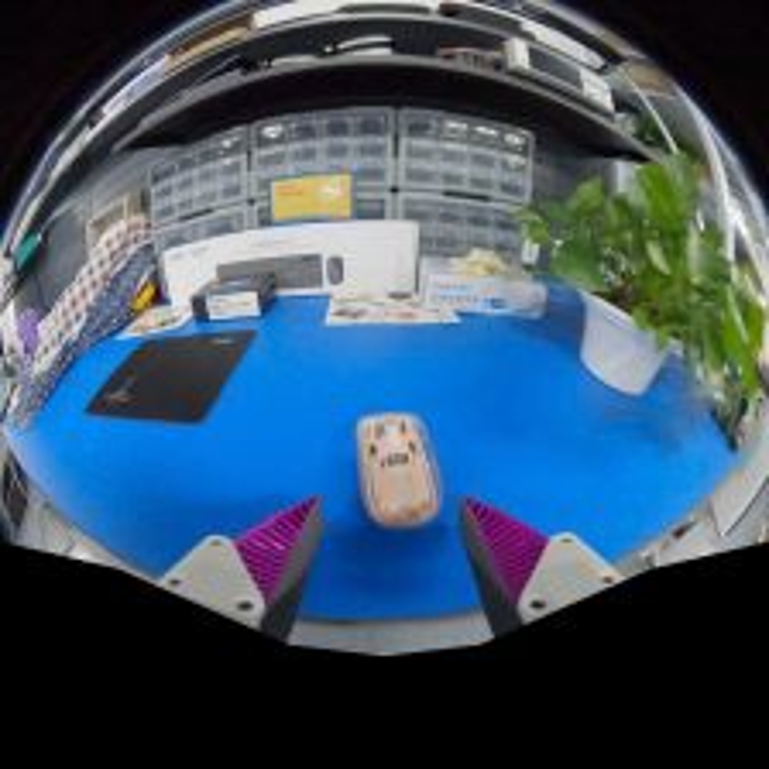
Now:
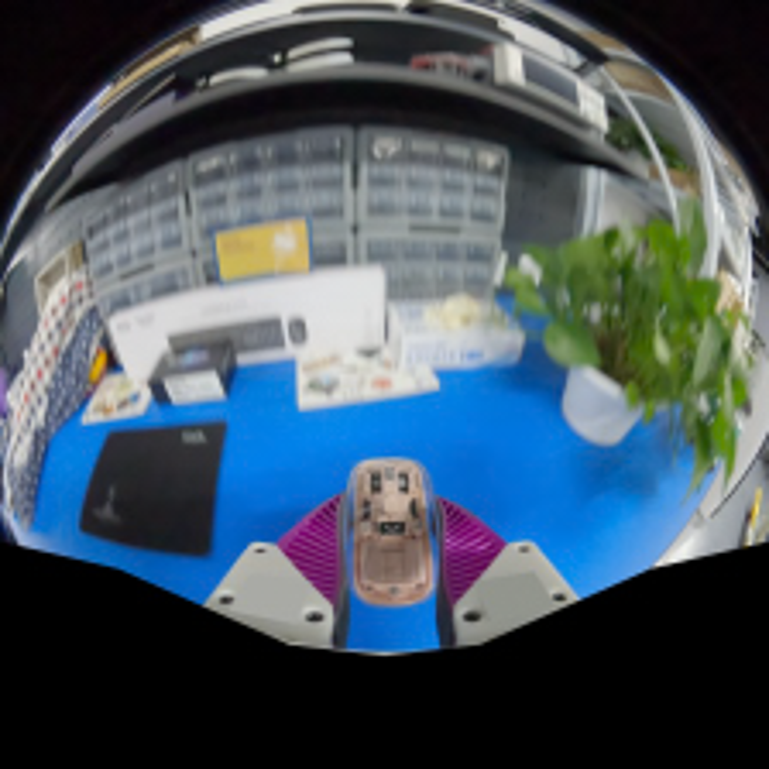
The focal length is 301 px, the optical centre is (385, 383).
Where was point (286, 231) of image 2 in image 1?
[333, 183]
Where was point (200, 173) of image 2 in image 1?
[263, 136]
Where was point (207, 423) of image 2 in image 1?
[238, 332]
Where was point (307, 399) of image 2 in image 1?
[333, 320]
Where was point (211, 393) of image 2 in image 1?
[247, 310]
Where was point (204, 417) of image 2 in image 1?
[236, 328]
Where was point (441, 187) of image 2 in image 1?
[472, 160]
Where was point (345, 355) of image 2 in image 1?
[376, 296]
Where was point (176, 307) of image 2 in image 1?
[229, 241]
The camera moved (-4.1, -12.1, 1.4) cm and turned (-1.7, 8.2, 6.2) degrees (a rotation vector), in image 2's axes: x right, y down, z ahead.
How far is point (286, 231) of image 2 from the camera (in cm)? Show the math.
Same point in image 1: (333, 183)
Lens distortion: too large to triangulate
Depth by eye ~ 38.1 cm
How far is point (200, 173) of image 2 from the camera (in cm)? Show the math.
Same point in image 1: (263, 136)
Lens distortion: too large to triangulate
Depth by eye ~ 32.3 cm
